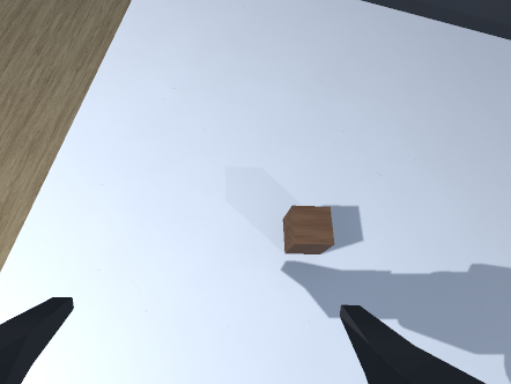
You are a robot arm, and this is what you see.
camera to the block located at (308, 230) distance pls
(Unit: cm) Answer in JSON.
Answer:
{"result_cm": 22.6}
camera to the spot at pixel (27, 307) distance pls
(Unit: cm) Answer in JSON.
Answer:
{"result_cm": 21.8}
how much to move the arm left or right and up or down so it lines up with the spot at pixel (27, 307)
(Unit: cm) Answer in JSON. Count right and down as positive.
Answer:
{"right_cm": -12.7, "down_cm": 4.7}
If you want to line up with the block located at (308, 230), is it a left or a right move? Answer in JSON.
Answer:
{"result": "right"}
